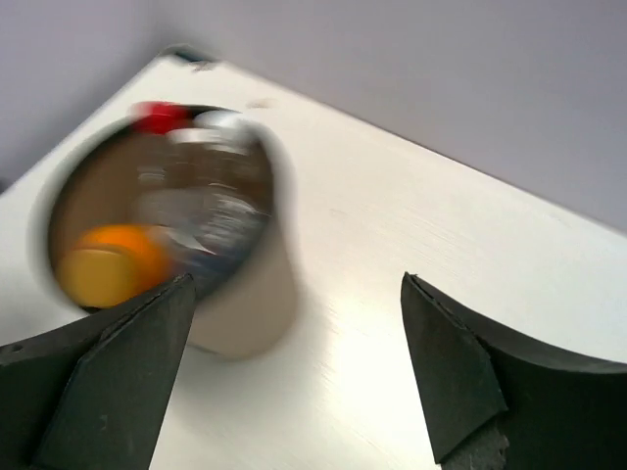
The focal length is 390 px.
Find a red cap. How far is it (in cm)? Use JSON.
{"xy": [160, 117], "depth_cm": 28.1}
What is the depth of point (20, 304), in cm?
53.8
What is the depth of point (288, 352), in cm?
47.5
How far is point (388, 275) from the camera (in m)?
0.511
